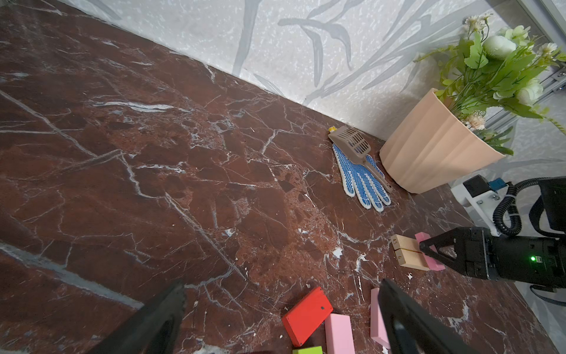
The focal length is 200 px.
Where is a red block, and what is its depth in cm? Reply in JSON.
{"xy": [313, 309], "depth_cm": 23.5}
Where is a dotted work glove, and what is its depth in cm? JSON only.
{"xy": [360, 183], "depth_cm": 44.0}
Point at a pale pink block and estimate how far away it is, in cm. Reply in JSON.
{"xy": [435, 266], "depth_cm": 36.7}
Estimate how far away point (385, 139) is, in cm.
69.4
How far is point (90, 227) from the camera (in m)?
0.198
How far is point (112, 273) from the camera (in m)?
0.187
